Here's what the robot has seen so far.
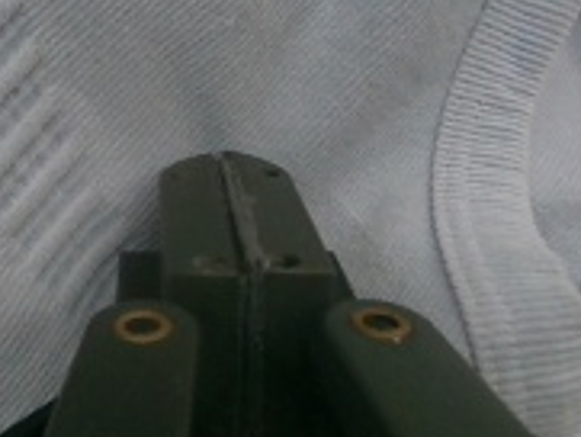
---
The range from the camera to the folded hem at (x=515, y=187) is 12.9 centimeters.
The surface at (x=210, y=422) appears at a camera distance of 8.1 centimeters.
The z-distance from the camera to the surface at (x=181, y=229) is 8.8 centimeters.
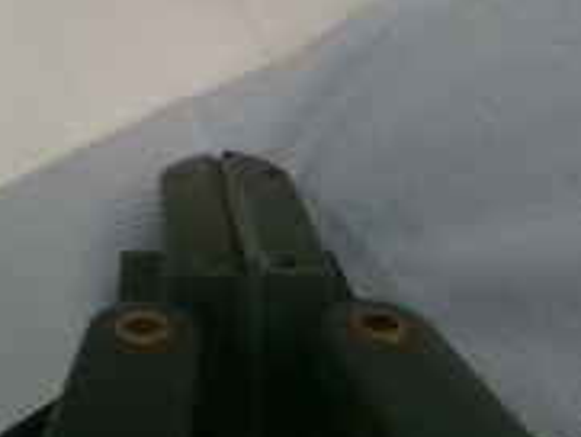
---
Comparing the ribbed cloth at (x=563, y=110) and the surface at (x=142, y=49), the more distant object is the surface at (x=142, y=49).
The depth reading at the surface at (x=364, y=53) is 12.3 centimeters.
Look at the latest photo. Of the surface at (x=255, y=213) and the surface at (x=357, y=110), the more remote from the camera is the surface at (x=357, y=110).
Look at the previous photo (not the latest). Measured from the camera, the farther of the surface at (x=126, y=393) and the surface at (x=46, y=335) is the surface at (x=46, y=335).
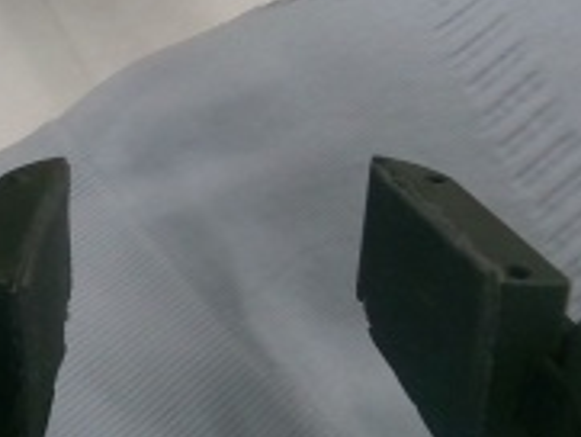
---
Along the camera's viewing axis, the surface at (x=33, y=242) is 7.6 centimeters out.
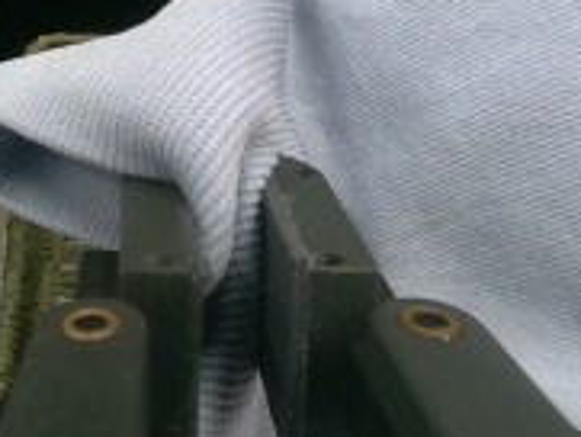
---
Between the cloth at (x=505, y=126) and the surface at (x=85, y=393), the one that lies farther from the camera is the cloth at (x=505, y=126).
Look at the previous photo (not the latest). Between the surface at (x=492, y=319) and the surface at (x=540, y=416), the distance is 1.1 centimeters.
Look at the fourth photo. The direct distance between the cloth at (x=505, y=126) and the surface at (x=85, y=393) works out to 9.8 centimeters.
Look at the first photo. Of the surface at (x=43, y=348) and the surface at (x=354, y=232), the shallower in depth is the surface at (x=43, y=348).
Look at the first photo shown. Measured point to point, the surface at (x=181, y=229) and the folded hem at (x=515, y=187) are 6.7 centimeters apart.
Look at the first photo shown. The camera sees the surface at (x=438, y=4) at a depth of 13.2 centimeters.
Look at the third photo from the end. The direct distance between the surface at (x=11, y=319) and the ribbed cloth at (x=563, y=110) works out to 8.6 centimeters.
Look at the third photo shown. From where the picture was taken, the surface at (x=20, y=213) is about 8.1 centimeters away.
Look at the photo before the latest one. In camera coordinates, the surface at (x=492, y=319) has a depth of 7.8 centimeters.
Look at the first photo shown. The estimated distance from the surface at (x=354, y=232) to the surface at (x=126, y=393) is 6.9 centimeters.
